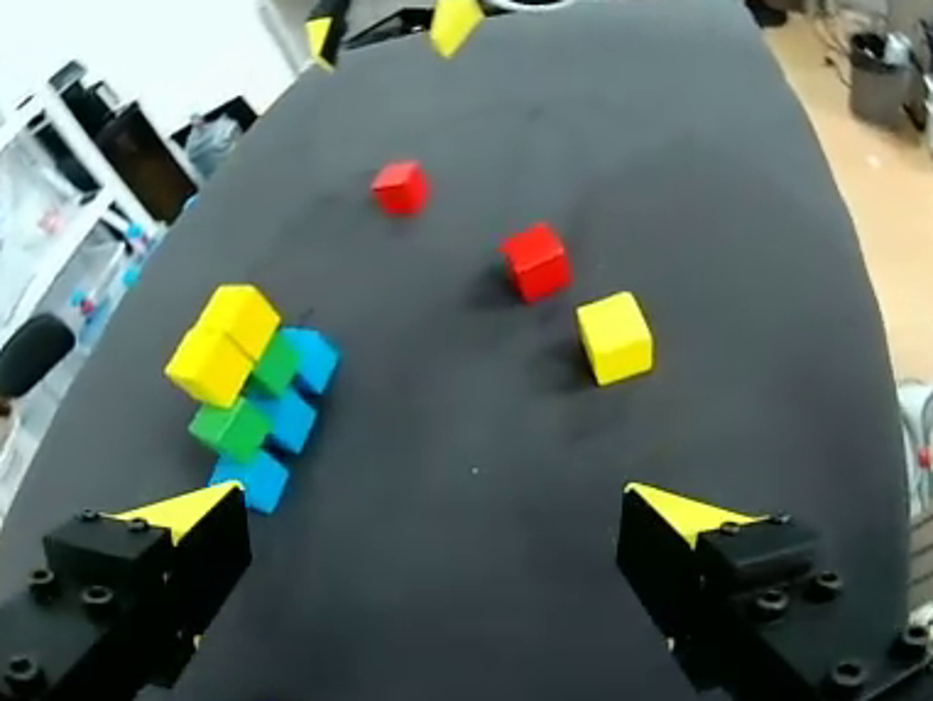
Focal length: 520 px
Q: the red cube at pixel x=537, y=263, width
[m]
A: roughly 0.036 m
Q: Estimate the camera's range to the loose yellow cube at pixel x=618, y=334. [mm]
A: roughly 239 mm
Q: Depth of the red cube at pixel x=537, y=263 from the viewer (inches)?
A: roughly 11.4 in
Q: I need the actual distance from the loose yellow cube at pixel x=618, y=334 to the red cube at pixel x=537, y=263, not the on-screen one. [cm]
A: roughly 7.1 cm
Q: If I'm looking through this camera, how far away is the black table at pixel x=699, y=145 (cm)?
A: roughly 34.7 cm
